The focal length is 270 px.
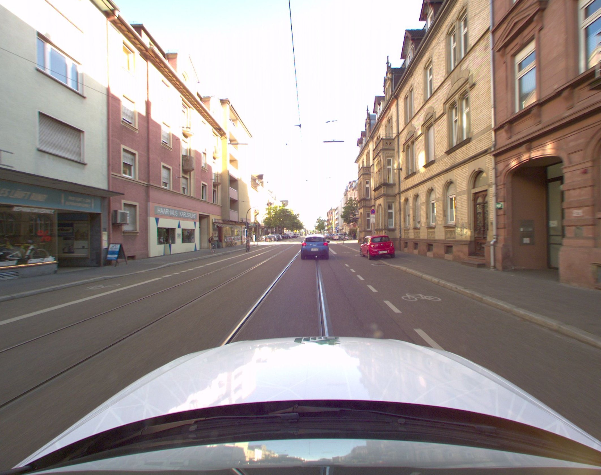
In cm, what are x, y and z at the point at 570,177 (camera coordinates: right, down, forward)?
(723, -159, 699)

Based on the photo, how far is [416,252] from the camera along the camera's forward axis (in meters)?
18.1

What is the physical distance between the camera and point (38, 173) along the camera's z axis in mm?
11503

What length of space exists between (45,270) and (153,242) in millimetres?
7613

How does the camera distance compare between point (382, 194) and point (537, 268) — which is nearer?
point (537, 268)

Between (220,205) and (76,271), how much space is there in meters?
20.3

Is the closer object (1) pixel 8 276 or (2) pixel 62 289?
(2) pixel 62 289

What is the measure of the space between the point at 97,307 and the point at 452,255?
45.4 ft

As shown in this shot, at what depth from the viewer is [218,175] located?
1280 inches

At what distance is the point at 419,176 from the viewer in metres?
17.4

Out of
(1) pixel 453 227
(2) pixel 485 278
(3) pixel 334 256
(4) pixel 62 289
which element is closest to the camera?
(2) pixel 485 278

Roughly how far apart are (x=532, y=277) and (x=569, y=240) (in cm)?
150

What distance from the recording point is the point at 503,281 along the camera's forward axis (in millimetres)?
7698

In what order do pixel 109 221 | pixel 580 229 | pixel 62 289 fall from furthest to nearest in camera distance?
1. pixel 109 221
2. pixel 62 289
3. pixel 580 229

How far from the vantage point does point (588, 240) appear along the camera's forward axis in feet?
21.3

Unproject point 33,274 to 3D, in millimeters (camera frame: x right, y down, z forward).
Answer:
(-10453, 1408, 11334)

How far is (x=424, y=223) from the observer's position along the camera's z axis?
54.9ft

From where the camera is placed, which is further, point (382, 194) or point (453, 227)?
point (382, 194)

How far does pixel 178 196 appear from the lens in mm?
22914

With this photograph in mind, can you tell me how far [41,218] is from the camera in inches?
583

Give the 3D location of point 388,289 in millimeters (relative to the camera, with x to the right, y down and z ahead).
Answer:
(2425, 1410, 7471)

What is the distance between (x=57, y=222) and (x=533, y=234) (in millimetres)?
21975

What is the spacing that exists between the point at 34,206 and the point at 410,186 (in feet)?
65.8
